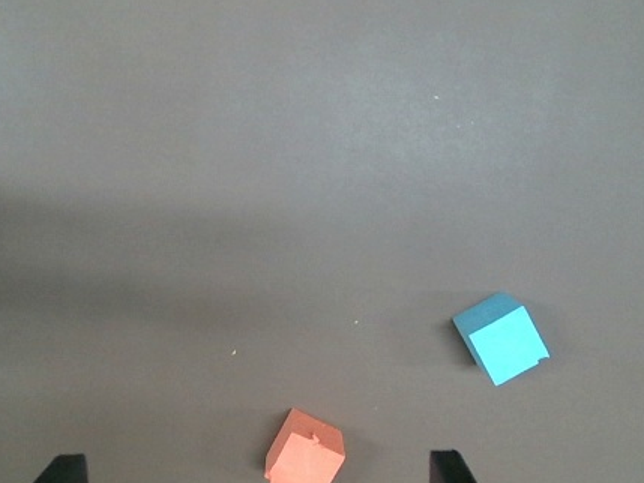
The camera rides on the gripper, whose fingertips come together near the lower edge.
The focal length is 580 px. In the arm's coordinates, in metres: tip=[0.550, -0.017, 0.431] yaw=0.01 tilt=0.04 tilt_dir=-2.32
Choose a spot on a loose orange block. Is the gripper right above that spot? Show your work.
Loose orange block: at (306, 458)
Going straight down, the gripper lands at: (295, 246)
Offset right in the picture ≈ 0.009 m
Offset up in the picture ≈ -0.202 m
Picture right, in the arm's axes = (cos(yaw), sin(yaw)) = (cos(0.01), sin(0.01)) = (1.000, 0.010)
Picture up, in the arm's axes = (-sin(yaw), cos(yaw)) = (-0.010, 1.000)
Move = offset right × picture right + offset up × picture up = 0.009 × (1.000, 0.010) + (-0.202) × (-0.010, 1.000) = (0.011, -0.202) m
Target = tip + move = (0.550, -0.017) + (0.011, -0.202) = (0.561, -0.219) m
Length of the move = √(0.011² + (-0.202)²) = 0.202 m
Lined up (within 0.02 m)? 0.202 ≥ 0.02, so no
